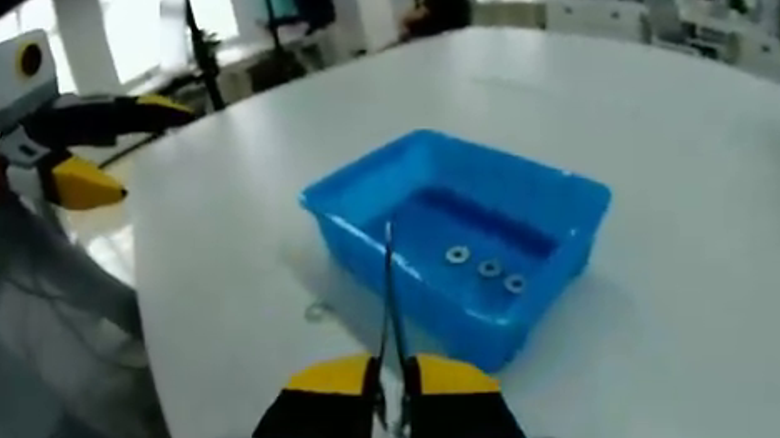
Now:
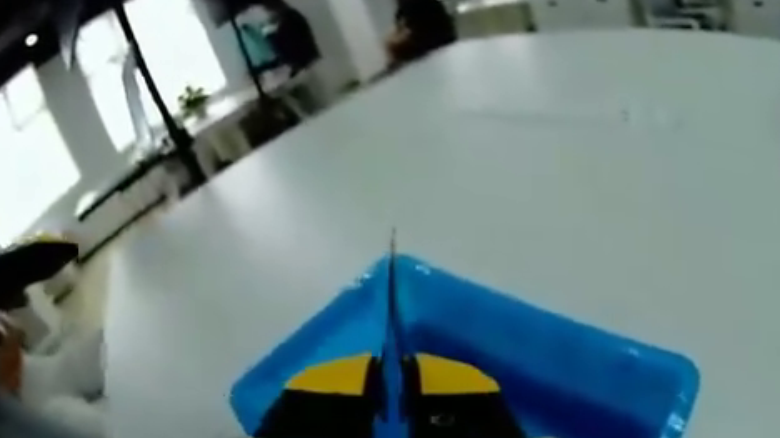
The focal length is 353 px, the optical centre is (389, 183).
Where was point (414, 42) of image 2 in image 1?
[429, 21]
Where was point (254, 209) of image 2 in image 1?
[283, 126]
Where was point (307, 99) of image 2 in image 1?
[318, 57]
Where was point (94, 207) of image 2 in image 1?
hidden
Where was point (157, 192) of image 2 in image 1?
hidden
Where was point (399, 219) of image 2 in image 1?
hidden
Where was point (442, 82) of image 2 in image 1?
[450, 59]
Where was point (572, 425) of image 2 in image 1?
[531, 252]
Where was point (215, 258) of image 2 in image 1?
[248, 157]
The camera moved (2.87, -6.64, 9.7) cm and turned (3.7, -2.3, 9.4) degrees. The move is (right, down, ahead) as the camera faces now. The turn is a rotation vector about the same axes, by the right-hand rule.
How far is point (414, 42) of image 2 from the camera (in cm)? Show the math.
In image 1: (429, 21)
Lens distortion: too large to triangulate
Depth by eye ≈ 201.7 cm
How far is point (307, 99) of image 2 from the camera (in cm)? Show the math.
In image 1: (318, 57)
Lens distortion: too large to triangulate
Depth by eye ≈ 227.0 cm
